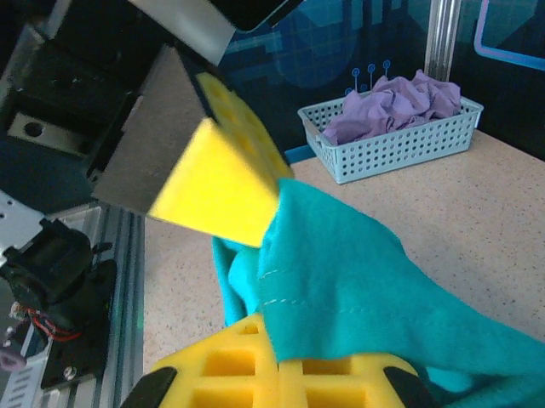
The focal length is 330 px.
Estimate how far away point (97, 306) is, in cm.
44.2
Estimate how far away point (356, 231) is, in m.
0.09
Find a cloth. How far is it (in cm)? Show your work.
Location: (400, 104)
Endpoints: (333, 118), (457, 86)
Apparent size = √((457 − 333)² + (118 − 86)²) = 128 px
Physical size ≈ 24.9 cm
Distance = focal length × physical size ÷ apparent size = 330 × 24.9 ÷ 128 = 64.2 cm
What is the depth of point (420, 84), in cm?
66.3
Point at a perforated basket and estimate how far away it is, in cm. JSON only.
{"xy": [394, 150], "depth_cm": 59.1}
